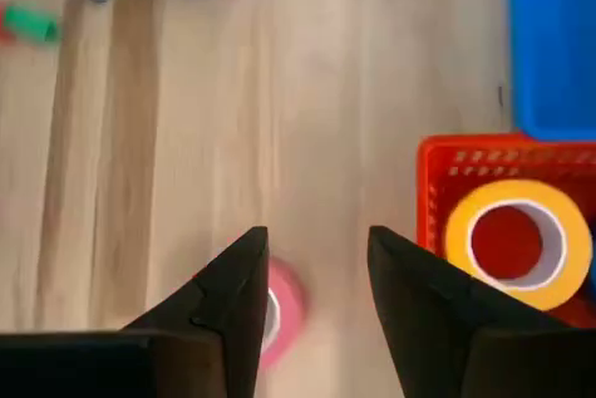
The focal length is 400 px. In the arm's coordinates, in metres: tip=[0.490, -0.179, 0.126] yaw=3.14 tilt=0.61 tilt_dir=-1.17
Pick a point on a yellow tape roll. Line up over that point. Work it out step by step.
Yellow tape roll: pixel (516, 241)
Spot straight below the gripper: (361, 246)
Offset right in the image ≈ 0.079 m
Offset up in the image ≈ 0.002 m
Image right, in the arm's axes = (cos(yaw), sin(yaw)) = (cos(3.14), sin(3.14)) = (-1.000, 0.002)
Image up, in the arm's axes = (-sin(yaw), cos(yaw)) = (-0.002, -1.000)
Move = offset right × image right + offset up × image up = 0.079 × (-1.000, 0.002) + 0.002 × (-0.002, -1.000) = (-0.079, -0.002) m
Goal = tip + move = (0.490, -0.179) + (-0.079, -0.002) = (0.411, -0.181) m
Length of the move = √((-0.079)² + (-0.002)²) = 0.079 m
Lined up before moving (within 0.02 m)? 0.079 ≥ 0.02, so no
